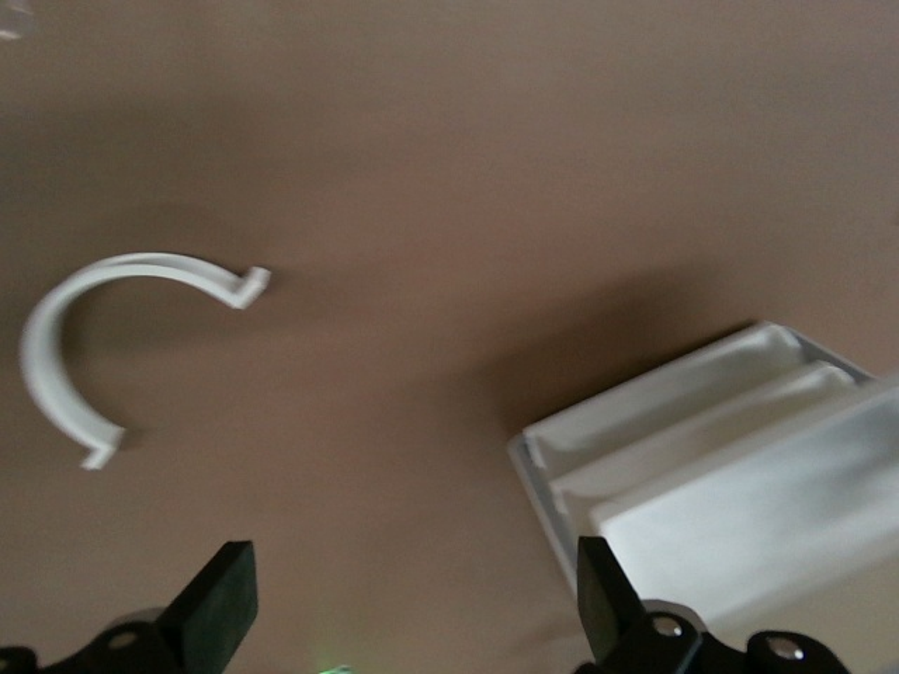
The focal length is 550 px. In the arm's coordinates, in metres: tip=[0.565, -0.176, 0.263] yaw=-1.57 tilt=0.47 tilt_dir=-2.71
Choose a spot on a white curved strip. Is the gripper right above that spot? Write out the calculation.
White curved strip: pixel (51, 389)
Where the gripper would land: (358, 252)
Gap right in the picture ≈ -0.220 m
Gap up in the picture ≈ -0.071 m
Picture right, in the arm's axes = (cos(yaw), sin(yaw)) = (cos(-1.57), sin(-1.57)) = (0.001, -1.000)
Picture up, in the arm's axes = (-sin(yaw), cos(yaw)) = (1.000, 0.001)
Move = gap right · picture right + gap up · picture up = -0.220 · (0.001, -1.000) + (-0.071) · (1.000, 0.001) = (-0.071, 0.220) m
Goal = tip + move = (0.565, -0.176) + (-0.071, 0.220) = (0.494, 0.044) m
Length of the move = √((-0.071)² + 0.220²) = 0.231 m
Lined up (within 0.02 m)? 0.231 ≥ 0.02, so no
